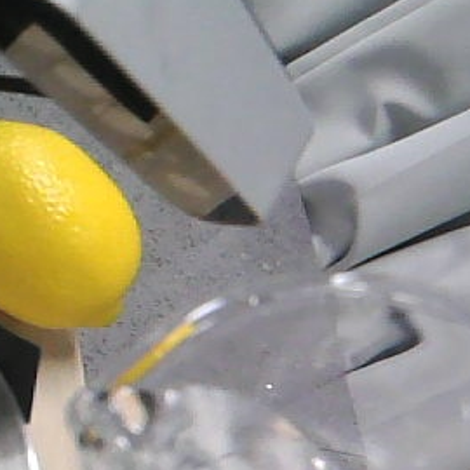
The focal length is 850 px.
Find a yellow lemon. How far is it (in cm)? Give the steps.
Pixel: (35, 227)
Endpoints: (35, 126), (35, 324)
Span in pixels = 324 - 126 = 198 px
Physical span ≈ 7.4 cm
Depth = focal length * physical span / span in pixels = 850 * 7.4 / 198 = 31.8 cm
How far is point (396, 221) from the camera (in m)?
0.682
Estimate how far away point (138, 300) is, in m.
0.462
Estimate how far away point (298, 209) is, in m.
0.717
